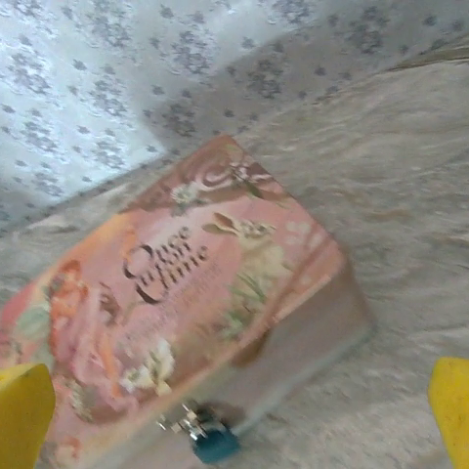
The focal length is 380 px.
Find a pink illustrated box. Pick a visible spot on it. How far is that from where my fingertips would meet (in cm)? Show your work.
Where the fingertips would meet: at (242, 379), depth ≈ 9.3 cm
Pink illustrated box: at (178, 303), depth ≈ 23.1 cm
Ahead = object depth − fingertip depth = 23.1 − 9.3 = 13.8 cm
Right of the fingertips ≈ -3.7 cm
Down from the fingertips ≈ 0.6 cm
Straight-line distance = √(ahead² + right² + down²) = √(13.8² + (-3.7)² + 0.6²) = 14.3 cm
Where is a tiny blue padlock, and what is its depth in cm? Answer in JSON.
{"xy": [214, 445], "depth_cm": 21.8}
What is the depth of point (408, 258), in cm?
26.9
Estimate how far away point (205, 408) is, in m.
0.210
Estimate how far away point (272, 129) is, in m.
0.430
